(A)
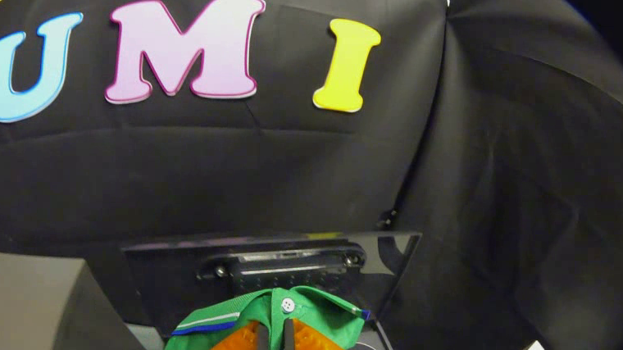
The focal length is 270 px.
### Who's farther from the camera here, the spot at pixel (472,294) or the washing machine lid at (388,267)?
spot at pixel (472,294)

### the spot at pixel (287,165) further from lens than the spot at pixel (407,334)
Nope.

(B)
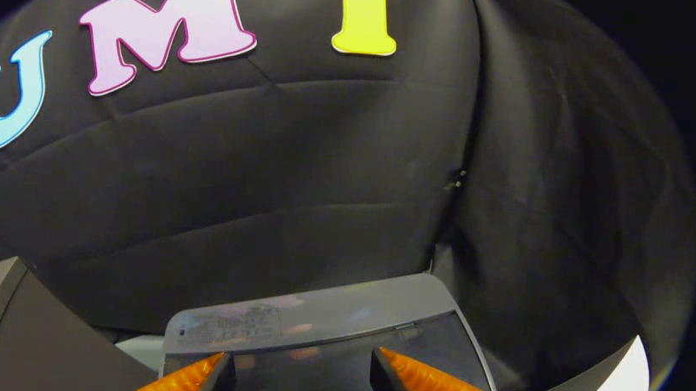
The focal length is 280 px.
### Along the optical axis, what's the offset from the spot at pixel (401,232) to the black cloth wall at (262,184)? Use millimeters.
-232

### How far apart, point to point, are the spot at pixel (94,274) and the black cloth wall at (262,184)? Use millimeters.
573

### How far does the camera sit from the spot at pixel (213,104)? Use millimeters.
495

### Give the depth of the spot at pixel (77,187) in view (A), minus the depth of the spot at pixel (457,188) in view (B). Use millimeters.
-348

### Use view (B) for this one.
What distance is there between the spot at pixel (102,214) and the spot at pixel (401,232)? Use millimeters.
833

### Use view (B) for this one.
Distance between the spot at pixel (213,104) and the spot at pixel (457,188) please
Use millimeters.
723

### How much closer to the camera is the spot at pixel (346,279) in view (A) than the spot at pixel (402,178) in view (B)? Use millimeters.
429

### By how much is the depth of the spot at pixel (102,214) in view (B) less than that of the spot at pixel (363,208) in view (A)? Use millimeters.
426

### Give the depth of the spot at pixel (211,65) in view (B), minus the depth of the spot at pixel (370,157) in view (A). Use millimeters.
-373

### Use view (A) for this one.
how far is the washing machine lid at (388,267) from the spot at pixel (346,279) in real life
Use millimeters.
67

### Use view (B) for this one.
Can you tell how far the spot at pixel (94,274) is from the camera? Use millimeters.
503

